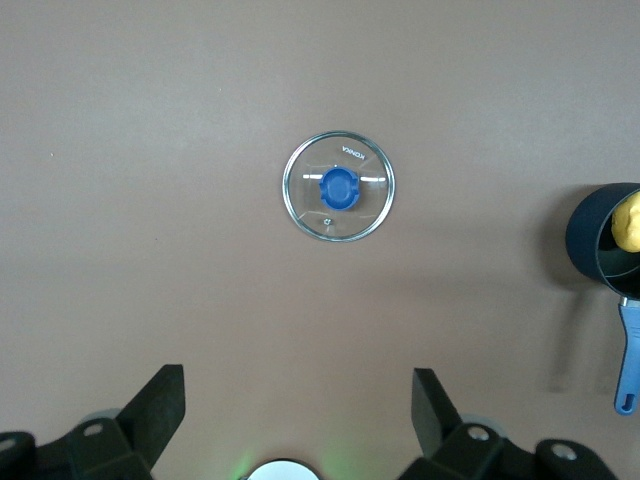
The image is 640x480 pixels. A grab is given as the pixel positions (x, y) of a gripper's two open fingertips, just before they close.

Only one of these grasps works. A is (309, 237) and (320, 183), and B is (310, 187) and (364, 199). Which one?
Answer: B

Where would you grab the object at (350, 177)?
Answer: [[314, 197], [363, 176]]

